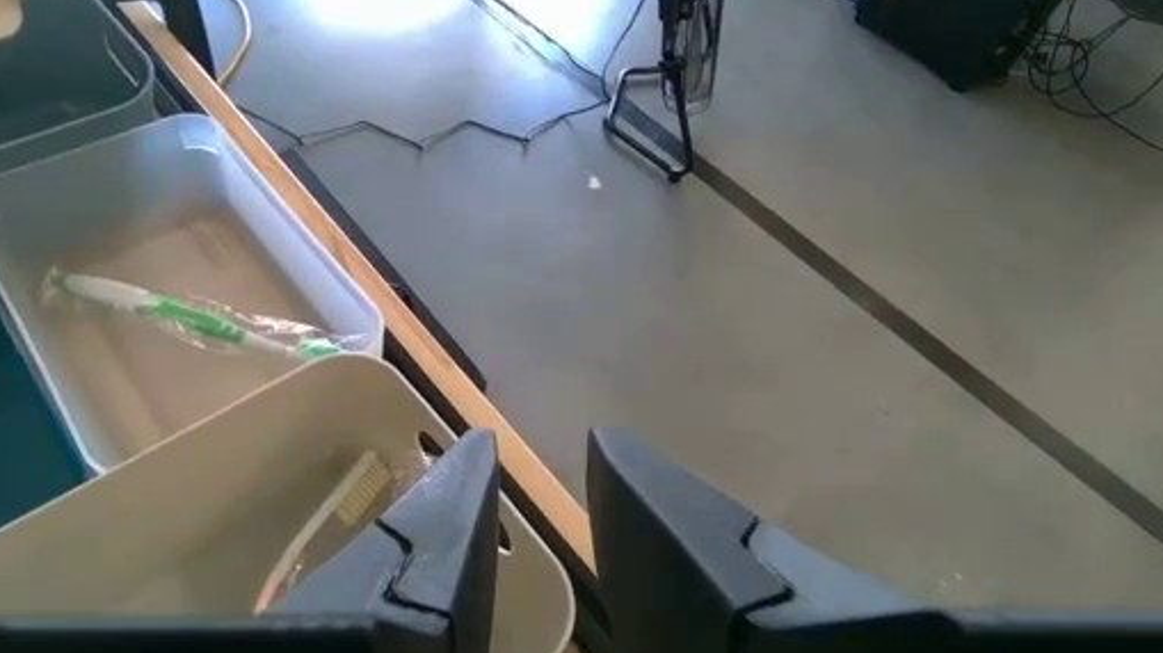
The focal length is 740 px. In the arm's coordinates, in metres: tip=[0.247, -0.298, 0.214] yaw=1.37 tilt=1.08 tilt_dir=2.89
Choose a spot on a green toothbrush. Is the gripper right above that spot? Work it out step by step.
Green toothbrush: at (195, 320)
Where the gripper would land: below the picture
Offset right in the picture ≈ -0.135 m
Offset up in the picture ≈ 0.181 m
Picture right, in the arm's axes = (cos(yaw), sin(yaw)) = (cos(1.37), sin(1.37)) = (0.199, 0.980)
Picture up, in the arm's axes = (-sin(yaw), cos(yaw)) = (-0.980, 0.199)
Move = offset right × picture right + offset up × picture up = -0.135 × (0.199, 0.980) + 0.181 × (-0.980, 0.199) = (-0.204, -0.096) m
New position = tip + move = (0.247, -0.298) + (-0.204, -0.096) = (0.043, -0.394) m
Length of the move = √((-0.204)² + (-0.096)²) = 0.225 m
Lined up (within 0.02 m)? 0.225 ≥ 0.02, so no
